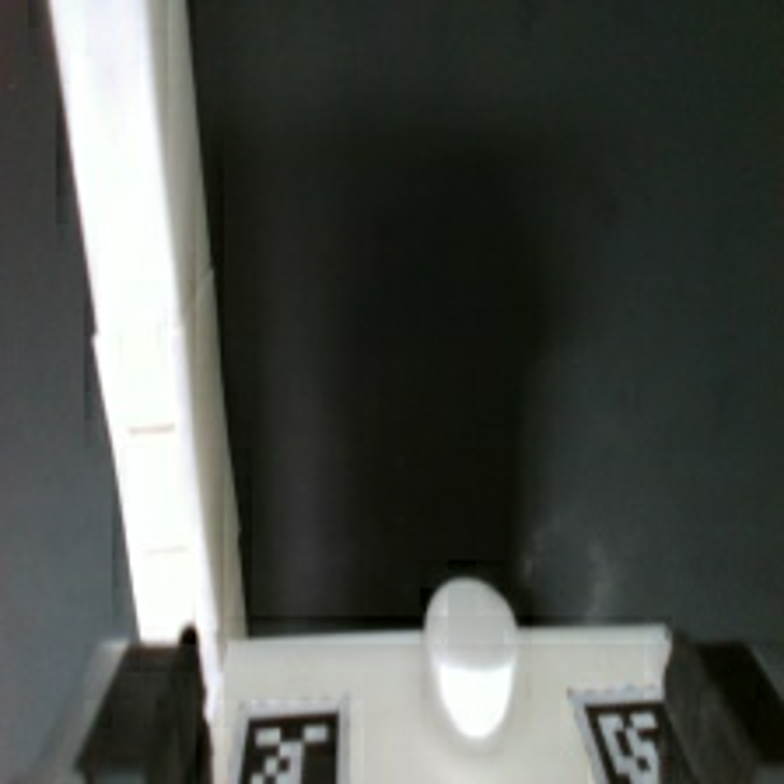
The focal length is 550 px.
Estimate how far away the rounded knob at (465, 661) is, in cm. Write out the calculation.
Physical size: about 1.7 cm
Edges: (428, 661), (516, 661)
Size in pixels = 516 - 428 = 88 px
Depth = focal length * physical size / size in pixels = 550 * 1.7 / 88 = 10.6 cm
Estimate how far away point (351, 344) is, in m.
0.171
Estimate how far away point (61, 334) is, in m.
0.165
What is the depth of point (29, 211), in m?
0.157
